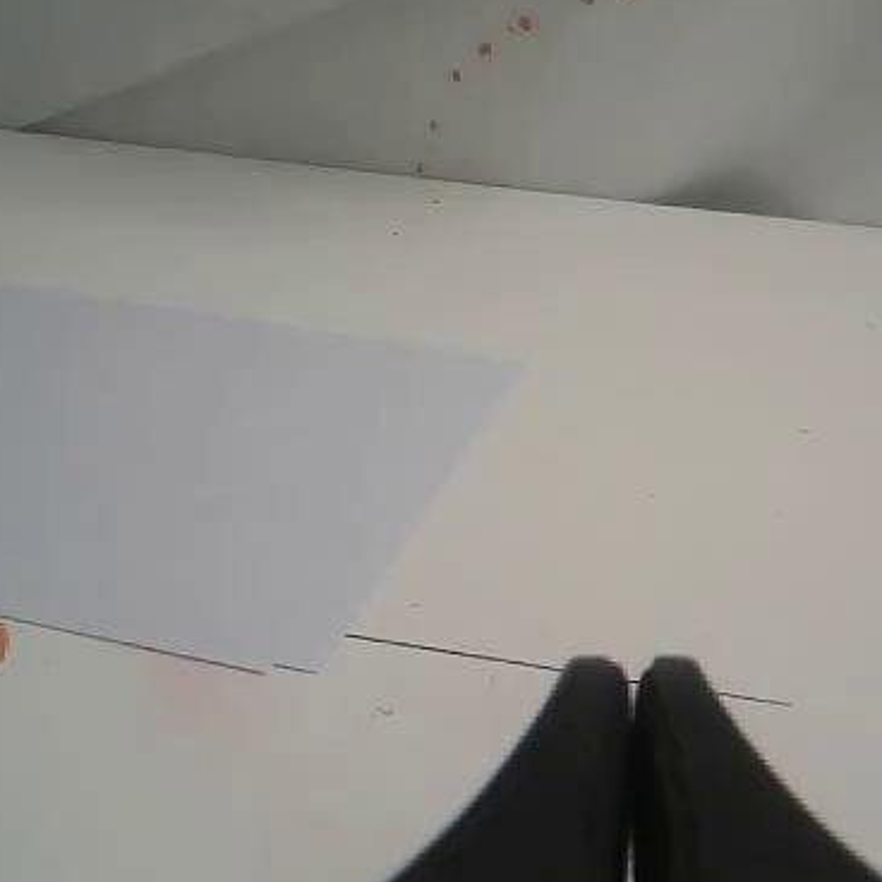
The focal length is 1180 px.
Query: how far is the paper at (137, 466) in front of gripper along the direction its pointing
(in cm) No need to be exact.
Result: Approximately 34 cm.
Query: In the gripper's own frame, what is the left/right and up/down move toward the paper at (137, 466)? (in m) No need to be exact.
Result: Left 0.18 m, down 0.08 m.
